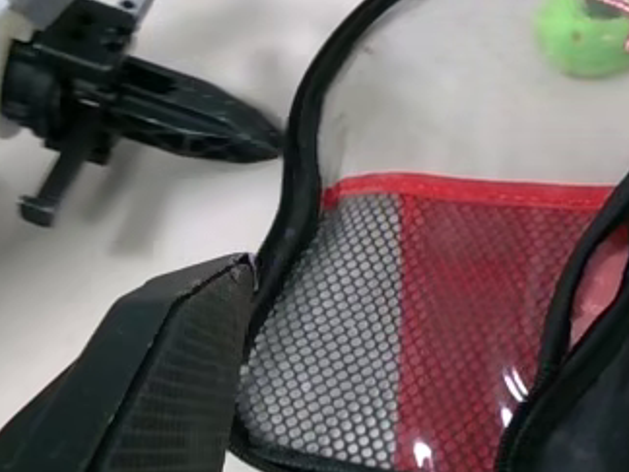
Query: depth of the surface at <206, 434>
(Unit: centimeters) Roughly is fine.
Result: 9 centimeters
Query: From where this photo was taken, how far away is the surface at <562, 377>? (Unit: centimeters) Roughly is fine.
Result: 22 centimeters
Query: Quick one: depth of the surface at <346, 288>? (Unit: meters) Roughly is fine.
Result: 0.28 meters
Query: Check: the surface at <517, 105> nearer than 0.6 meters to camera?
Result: yep
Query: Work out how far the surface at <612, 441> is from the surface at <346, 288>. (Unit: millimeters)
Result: 108 millimeters
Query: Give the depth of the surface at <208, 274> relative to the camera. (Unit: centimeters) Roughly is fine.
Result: 9 centimeters
